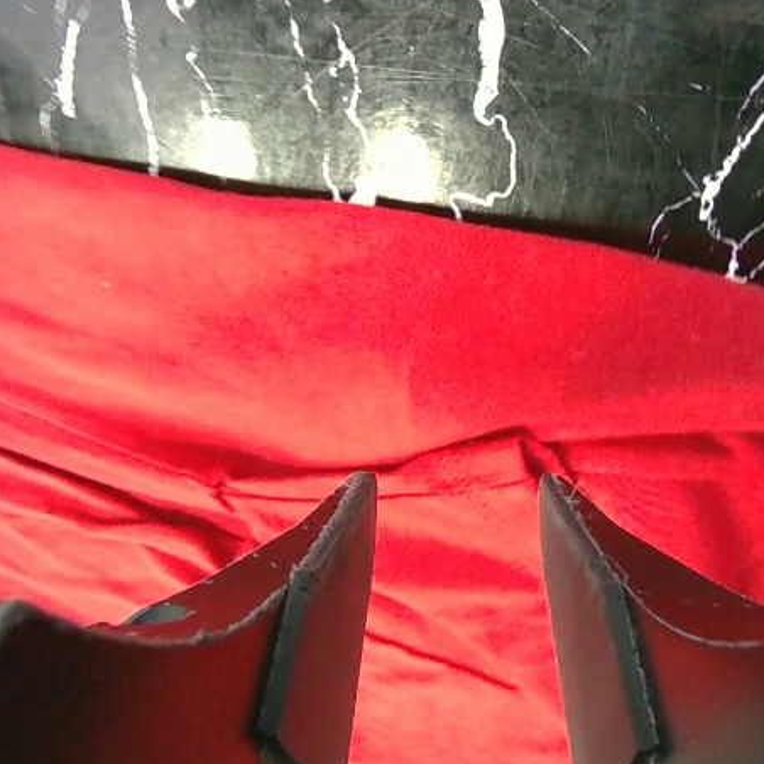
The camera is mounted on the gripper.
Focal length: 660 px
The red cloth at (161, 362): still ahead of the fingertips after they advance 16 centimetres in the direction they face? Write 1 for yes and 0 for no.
0

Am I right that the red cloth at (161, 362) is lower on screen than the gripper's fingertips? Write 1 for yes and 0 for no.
0.

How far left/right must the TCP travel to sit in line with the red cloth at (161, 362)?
Left: 9.9 centimetres.

